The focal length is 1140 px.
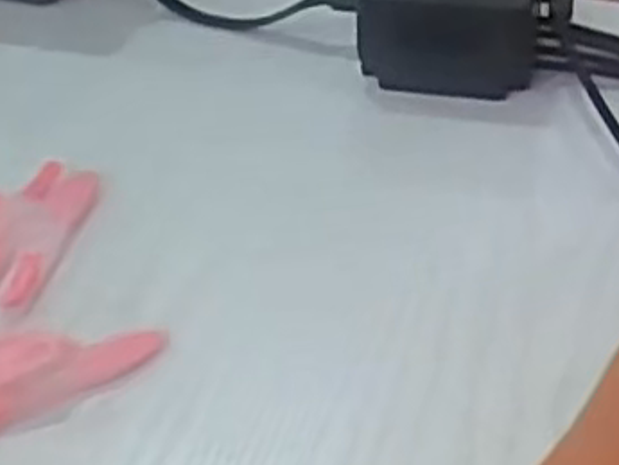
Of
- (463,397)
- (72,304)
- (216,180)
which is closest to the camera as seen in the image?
(463,397)

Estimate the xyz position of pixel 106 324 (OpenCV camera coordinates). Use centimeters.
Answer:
(-7.0, 3.2, 41.7)

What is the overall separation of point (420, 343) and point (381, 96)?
0.479ft

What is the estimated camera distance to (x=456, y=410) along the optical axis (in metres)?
0.379

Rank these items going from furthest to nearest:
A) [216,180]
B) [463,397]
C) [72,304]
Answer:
1. [216,180]
2. [72,304]
3. [463,397]

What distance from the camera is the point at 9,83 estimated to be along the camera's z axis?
52.2 centimetres

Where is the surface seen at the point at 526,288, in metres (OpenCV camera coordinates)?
(0.080, 0.021, 0.417)

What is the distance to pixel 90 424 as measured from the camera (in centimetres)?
38.7

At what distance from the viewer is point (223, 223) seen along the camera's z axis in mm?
457

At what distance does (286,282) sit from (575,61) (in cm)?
18.4

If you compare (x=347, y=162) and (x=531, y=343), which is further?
(x=347, y=162)

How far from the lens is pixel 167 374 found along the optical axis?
1.303 ft

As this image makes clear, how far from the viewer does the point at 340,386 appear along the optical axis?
0.389 m

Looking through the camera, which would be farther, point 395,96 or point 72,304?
point 395,96

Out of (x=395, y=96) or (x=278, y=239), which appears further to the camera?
(x=395, y=96)

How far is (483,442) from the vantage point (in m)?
0.367

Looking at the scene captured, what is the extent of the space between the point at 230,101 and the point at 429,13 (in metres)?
0.100

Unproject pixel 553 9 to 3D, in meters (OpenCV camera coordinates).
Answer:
(0.114, -0.104, 0.518)

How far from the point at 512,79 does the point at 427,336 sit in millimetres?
153

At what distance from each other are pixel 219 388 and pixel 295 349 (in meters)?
0.030

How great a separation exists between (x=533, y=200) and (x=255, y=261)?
0.371ft

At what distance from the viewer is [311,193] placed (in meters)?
0.466

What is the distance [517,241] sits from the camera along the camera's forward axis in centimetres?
43.6
